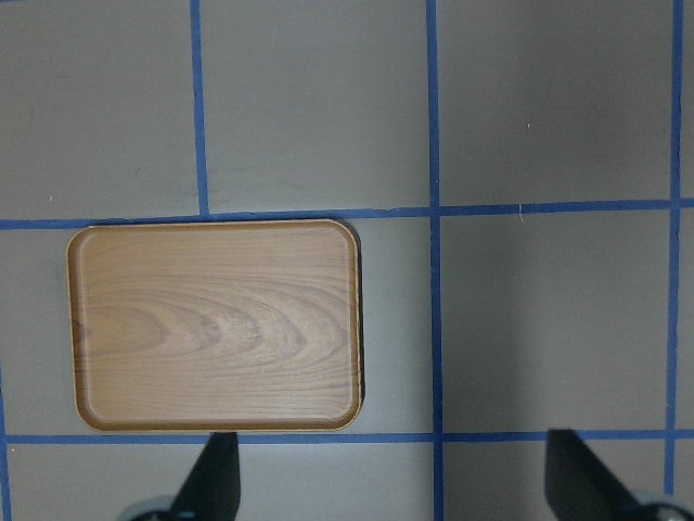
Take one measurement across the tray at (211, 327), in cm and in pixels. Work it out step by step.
Real span ≈ 31.5 cm
Edges: (72, 331), (362, 324)
Span in pixels = √((362 - 72)² + (331 - 324)²) = 290 px
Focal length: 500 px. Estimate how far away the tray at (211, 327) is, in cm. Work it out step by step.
Distance = focal length × real span / span in pixels = 500 × 31.5 / 290 = 54.3 cm
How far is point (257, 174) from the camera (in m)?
0.527
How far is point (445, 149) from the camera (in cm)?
51.6
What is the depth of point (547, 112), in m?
0.508
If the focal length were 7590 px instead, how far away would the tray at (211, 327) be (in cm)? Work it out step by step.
Distance = focal length × real span / span in pixels = 7590 × 31.5 / 290 = 824.4 cm
